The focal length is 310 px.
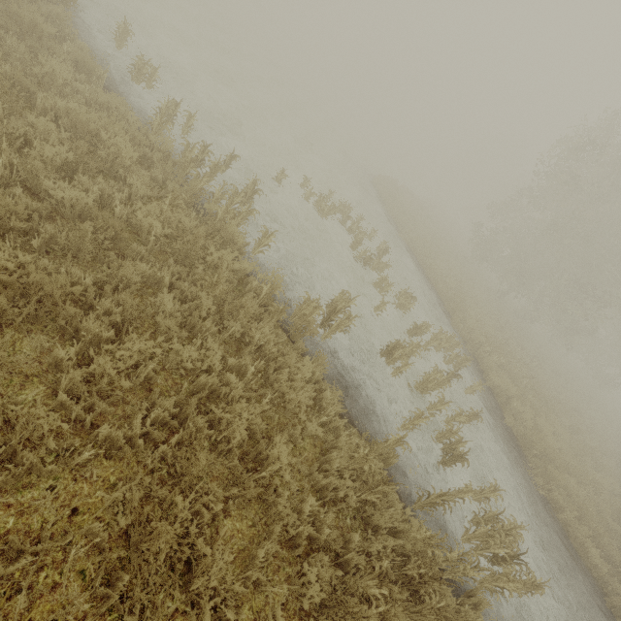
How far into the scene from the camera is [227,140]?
34.9 feet

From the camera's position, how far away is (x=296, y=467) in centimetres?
441

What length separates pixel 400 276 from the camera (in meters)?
14.1

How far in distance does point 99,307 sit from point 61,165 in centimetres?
285

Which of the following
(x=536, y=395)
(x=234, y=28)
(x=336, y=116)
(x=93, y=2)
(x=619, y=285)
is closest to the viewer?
(x=93, y=2)

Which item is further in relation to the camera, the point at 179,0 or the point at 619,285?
the point at 619,285

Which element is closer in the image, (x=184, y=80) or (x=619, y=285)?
(x=184, y=80)

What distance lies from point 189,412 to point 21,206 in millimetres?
2910

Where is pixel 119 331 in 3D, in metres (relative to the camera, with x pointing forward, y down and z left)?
(3.91, 0.26, 2.40)

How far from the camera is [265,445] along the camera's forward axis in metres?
3.88

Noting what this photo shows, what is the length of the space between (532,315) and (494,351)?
51.0 ft

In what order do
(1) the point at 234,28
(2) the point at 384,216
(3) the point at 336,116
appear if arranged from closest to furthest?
(2) the point at 384,216
(1) the point at 234,28
(3) the point at 336,116

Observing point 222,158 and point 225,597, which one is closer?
point 225,597

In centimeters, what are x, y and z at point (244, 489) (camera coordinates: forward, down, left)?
(375, 216, 80)

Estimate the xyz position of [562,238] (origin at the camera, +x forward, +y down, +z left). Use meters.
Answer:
(21.03, -4.90, -17.06)

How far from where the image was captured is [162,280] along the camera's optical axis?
4.55m

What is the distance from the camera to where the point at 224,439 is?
3816 mm

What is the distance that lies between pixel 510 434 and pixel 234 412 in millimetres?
11057

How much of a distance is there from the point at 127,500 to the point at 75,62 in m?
8.51

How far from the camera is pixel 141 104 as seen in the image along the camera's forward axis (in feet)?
25.7

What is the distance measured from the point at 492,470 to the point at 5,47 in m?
13.9

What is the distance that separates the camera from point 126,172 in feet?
17.5
